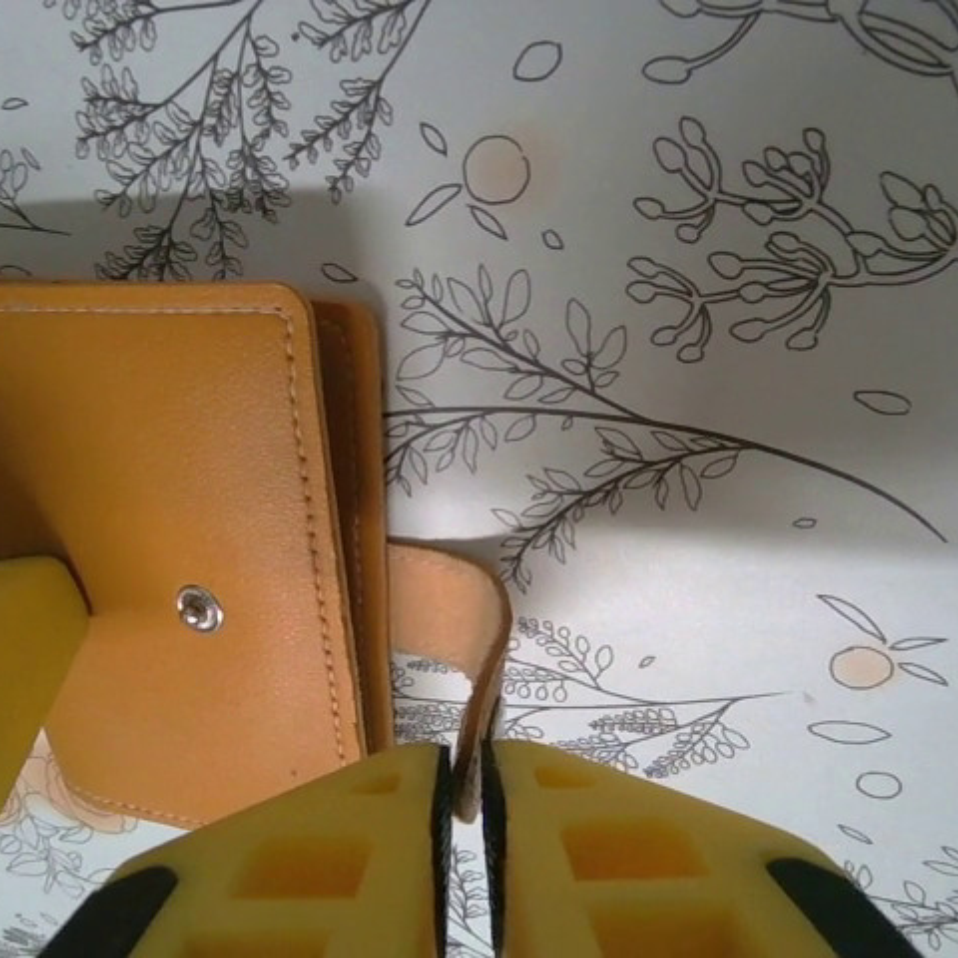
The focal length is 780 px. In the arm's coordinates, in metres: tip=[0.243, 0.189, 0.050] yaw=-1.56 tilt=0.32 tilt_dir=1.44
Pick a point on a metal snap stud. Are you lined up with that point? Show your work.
Metal snap stud: at (200, 609)
Spot straight below the gripper: (539, 605)
Offset right in the image ≈ -0.053 m
Offset up in the image ≈ 0.001 m
Image right, in the arm's axes = (cos(yaw), sin(yaw)) = (cos(-1.56), sin(-1.56)) = (0.011, -1.000)
Image up, in the arm's axes = (-sin(yaw), cos(yaw)) = (1.000, 0.011)
Move = offset right × image right + offset up × image up = -0.053 × (0.011, -1.000) + 0.001 × (1.000, 0.011) = (0.000, 0.053) m
Target = tip + move = (0.243, 0.189) + (0.000, 0.053) = (0.243, 0.242) m
Length of the move = √(0.000² + 0.053²) = 0.053 m
Lined up (within 0.02 m)? 0.053 ≥ 0.02, so no
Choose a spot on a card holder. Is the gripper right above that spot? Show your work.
Card holder: at (168, 438)
Spot straight below the gripper: (539, 605)
Offset right in the image ≈ -0.053 m
Offset up in the image ≈ 0.031 m
Image right, in the arm's axes = (cos(yaw), sin(yaw)) = (cos(-1.56), sin(-1.56)) = (0.011, -1.000)
Image up, in the arm's axes = (-sin(yaw), cos(yaw)) = (1.000, 0.011)
Move = offset right × image right + offset up × image up = -0.053 × (0.011, -1.000) + 0.031 × (1.000, 0.011) = (0.030, 0.053) m
Target = tip + move = (0.243, 0.189) + (0.030, 0.053) = (0.273, 0.242) m
Length of the move = √(0.030² + 0.053²) = 0.061 m
Lined up (within 0.02 m)? 0.061 ≥ 0.02, so no
